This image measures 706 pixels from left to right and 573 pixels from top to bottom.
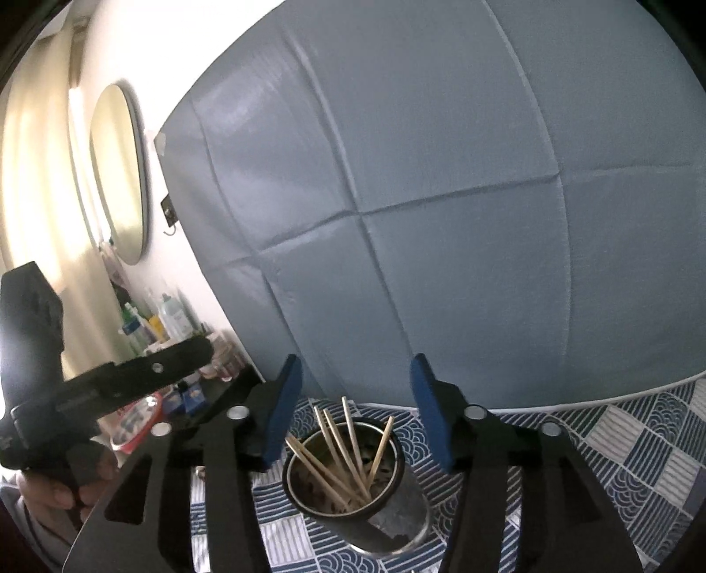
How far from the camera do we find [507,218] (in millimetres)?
217

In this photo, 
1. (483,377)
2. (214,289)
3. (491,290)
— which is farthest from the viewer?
(214,289)

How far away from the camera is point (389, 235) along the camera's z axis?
282 millimetres

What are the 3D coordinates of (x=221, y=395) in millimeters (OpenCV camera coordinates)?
(-286, 224, 517)

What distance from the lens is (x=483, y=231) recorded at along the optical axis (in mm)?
234

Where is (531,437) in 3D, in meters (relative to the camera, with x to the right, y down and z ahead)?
(0.055, 0.045, 0.061)

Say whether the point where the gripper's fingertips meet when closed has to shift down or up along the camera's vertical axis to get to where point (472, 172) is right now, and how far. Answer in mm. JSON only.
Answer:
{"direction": "up", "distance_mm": 147}

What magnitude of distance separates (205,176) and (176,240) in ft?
0.72

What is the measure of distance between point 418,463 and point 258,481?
10.47 inches

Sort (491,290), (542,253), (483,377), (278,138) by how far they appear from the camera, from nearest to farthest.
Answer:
(542,253) < (491,290) < (278,138) < (483,377)

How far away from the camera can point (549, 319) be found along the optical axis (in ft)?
0.79

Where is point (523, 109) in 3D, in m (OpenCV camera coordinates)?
(0.149, -0.160, 0.160)

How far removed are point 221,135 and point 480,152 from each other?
343mm

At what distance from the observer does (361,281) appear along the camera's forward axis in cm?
32.9

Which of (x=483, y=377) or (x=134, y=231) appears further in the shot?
(x=134, y=231)

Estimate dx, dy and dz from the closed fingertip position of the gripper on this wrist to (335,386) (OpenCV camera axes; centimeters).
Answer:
(-3.2, 13.5, 34.9)

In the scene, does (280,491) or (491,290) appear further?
(280,491)

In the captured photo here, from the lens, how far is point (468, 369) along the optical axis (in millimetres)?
325

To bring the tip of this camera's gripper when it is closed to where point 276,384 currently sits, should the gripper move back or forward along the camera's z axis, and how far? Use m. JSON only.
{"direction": "back", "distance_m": 0.032}

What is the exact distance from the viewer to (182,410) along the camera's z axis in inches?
19.28

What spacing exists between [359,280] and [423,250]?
91mm

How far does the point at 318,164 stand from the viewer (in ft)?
0.91

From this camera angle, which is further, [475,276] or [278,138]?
[278,138]

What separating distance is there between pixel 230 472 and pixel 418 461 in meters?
0.35

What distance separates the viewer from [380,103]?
0.706 ft

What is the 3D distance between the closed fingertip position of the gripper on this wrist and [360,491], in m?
0.18

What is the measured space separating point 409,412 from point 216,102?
57.7cm
